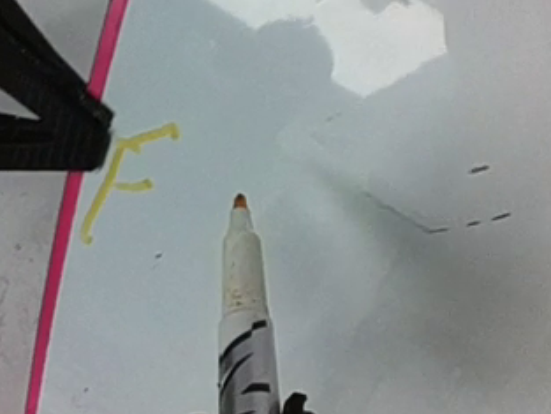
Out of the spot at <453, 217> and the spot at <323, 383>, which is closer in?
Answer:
the spot at <453, 217>
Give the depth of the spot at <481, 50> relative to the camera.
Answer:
roughly 13.2cm
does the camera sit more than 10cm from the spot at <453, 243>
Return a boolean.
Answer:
true
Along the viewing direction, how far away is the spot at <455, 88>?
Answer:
roughly 13.8cm
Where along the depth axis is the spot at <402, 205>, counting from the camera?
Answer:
roughly 15.3cm
